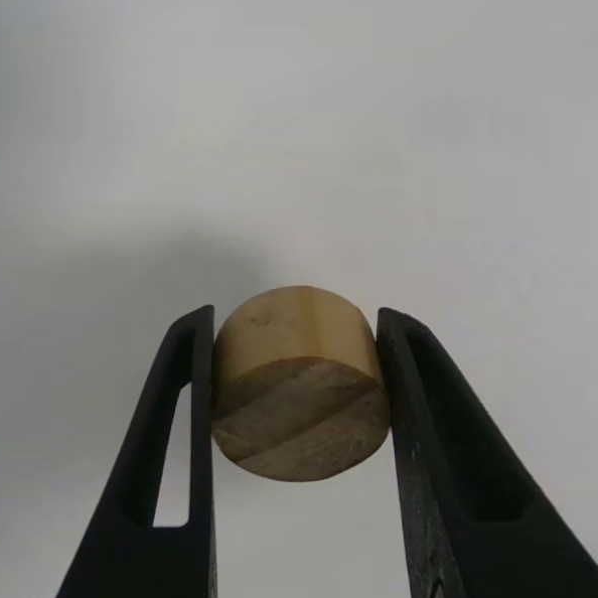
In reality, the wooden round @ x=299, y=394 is 0.030 m wide.
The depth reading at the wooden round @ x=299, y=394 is 0.117 m.
